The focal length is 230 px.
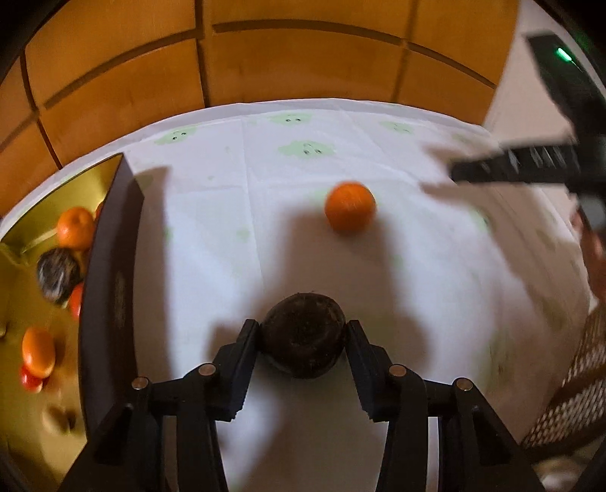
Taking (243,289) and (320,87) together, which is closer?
(243,289)

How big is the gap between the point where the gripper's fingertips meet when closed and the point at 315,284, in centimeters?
3.3

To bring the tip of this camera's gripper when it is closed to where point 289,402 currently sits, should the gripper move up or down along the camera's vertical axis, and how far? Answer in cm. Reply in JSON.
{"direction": "down", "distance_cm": 4.1}

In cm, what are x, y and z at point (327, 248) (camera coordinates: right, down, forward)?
(2.0, -1.1, 17.1)

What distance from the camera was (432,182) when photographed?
0.238m

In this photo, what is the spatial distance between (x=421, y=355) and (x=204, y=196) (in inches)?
8.43

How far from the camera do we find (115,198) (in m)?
0.126

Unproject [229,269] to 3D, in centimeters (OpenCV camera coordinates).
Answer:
(-4.9, 0.4, 15.4)

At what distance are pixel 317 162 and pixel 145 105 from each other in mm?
350

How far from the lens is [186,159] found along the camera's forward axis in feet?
0.745

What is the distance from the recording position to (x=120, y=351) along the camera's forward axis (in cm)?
9.6

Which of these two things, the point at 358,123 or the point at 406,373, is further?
the point at 358,123

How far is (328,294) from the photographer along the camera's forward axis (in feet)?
0.493

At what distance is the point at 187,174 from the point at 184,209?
56 millimetres

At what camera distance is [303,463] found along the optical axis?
91mm

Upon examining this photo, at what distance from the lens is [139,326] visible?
124 millimetres

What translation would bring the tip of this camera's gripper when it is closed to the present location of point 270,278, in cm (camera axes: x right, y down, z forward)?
(-2.0, -2.5, 2.3)

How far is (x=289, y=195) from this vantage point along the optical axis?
201 mm

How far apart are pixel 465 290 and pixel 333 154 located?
0.200 m

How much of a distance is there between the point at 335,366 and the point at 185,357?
3.51 inches

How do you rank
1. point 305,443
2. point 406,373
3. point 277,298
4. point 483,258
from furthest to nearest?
point 483,258
point 277,298
point 305,443
point 406,373

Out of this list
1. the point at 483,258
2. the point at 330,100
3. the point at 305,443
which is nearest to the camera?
the point at 305,443

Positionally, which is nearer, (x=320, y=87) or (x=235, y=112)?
(x=235, y=112)

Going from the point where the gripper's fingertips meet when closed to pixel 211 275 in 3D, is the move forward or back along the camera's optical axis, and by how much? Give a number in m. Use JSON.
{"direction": "forward", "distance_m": 0.020}

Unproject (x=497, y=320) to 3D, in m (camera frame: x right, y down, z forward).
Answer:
(0.168, 0.049, 0.143)

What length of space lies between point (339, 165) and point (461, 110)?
1.773 ft

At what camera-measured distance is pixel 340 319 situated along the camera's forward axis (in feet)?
0.361
